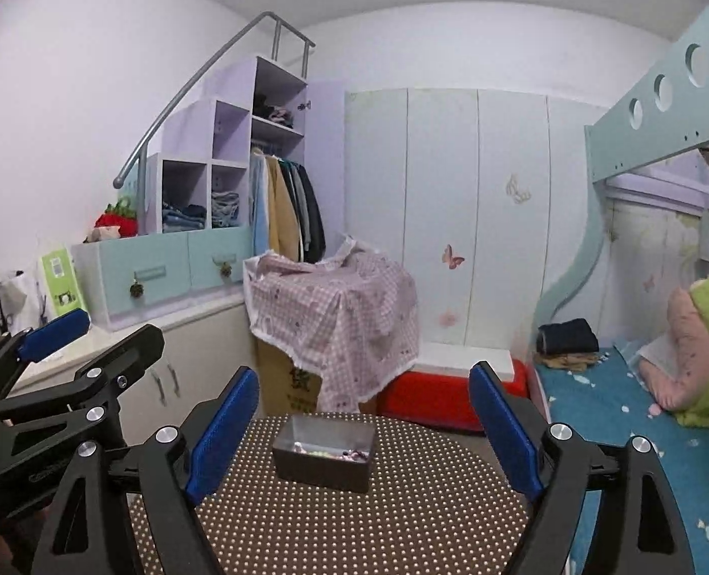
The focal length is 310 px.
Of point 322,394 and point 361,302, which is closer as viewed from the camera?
point 322,394

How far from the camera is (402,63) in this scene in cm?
150.9

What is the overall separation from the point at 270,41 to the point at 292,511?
258.4 cm

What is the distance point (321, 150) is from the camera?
1717 millimetres

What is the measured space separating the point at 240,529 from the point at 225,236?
3.806ft

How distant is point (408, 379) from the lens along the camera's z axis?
1.482m

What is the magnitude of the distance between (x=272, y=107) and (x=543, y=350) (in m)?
1.897

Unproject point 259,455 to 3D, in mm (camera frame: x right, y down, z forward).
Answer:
(-163, 286, 460)

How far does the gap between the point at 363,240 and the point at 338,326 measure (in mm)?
844

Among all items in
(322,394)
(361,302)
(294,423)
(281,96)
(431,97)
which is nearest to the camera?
(294,423)

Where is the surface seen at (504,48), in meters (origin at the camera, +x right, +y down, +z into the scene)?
(0.863, -1.394, 1.253)

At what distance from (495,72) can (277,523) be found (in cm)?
203.9

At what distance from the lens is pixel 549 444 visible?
6.8 cm

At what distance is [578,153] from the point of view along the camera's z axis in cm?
124.0

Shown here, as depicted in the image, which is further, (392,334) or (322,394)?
(392,334)

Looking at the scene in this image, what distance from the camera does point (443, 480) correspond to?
0.400m

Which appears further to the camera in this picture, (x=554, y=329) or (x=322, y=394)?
(x=554, y=329)

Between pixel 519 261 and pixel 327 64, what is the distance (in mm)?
1712

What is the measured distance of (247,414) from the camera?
0.104 metres

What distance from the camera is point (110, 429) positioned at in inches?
2.89

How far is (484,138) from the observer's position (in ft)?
4.733

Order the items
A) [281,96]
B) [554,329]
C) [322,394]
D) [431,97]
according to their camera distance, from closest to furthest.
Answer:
[322,394] → [554,329] → [431,97] → [281,96]

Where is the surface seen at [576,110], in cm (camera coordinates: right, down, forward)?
(121.1, -98.0, 118.0)
